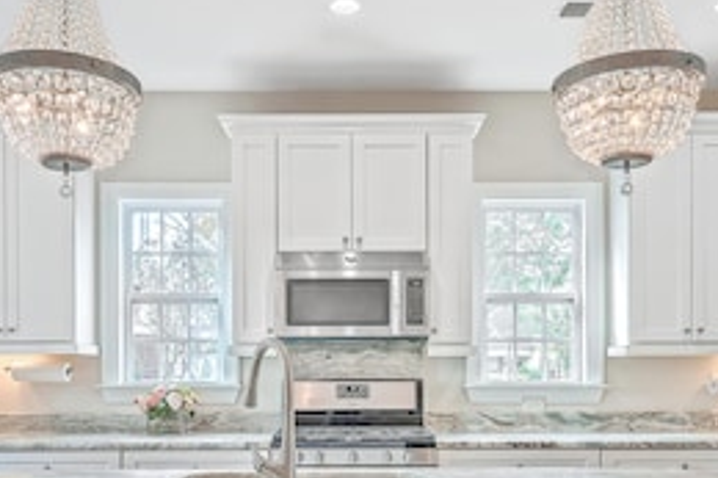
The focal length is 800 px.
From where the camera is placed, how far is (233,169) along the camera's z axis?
429 centimetres

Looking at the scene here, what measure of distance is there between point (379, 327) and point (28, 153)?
2.37 metres

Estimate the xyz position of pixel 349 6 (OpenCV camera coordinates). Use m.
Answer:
(-0.05, -0.95, 3.60)

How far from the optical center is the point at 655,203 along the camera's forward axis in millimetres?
4297

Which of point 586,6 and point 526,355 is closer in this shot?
point 586,6

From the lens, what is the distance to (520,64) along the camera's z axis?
427cm

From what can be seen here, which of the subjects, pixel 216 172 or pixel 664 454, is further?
pixel 216 172

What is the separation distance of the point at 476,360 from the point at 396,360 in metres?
0.45

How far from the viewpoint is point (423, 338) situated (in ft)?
13.4

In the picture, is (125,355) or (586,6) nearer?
(586,6)

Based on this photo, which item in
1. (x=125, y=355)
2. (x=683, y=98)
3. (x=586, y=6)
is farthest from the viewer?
(x=125, y=355)

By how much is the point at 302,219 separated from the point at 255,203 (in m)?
0.26

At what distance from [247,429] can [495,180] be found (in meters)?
1.94

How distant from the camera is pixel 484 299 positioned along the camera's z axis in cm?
445

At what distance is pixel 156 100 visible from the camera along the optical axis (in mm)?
4609

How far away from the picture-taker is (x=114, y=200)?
448cm

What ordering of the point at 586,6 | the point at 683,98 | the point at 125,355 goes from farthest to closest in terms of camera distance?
the point at 125,355, the point at 586,6, the point at 683,98

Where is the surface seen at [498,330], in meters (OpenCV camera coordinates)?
(0.78, 0.53, 4.48)

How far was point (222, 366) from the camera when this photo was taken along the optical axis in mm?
4372

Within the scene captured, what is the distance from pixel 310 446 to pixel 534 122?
2197 mm

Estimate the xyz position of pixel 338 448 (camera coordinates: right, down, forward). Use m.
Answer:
(-0.10, 1.01, 3.73)

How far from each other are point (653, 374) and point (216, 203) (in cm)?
260

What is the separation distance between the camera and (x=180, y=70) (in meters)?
4.30
